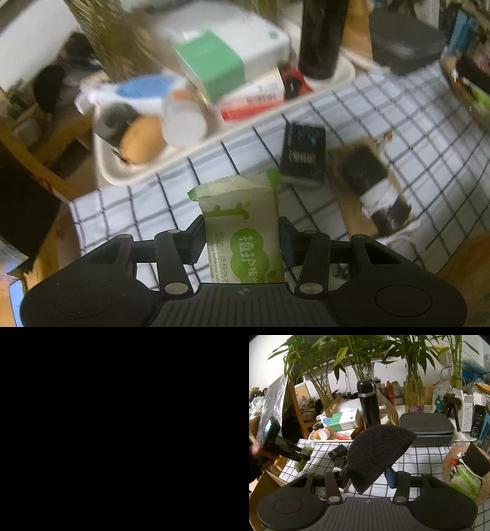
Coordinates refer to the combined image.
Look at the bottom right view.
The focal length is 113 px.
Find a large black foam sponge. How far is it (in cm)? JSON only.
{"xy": [377, 449], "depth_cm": 10.9}
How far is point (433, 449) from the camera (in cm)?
36.9
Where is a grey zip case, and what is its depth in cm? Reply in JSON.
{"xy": [428, 427], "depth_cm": 34.7}
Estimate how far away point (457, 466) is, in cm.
25.3
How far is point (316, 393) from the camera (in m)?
1.163
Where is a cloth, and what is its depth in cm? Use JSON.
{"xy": [422, 460], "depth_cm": 34.7}
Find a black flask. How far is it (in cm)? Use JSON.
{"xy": [369, 405], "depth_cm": 38.7}
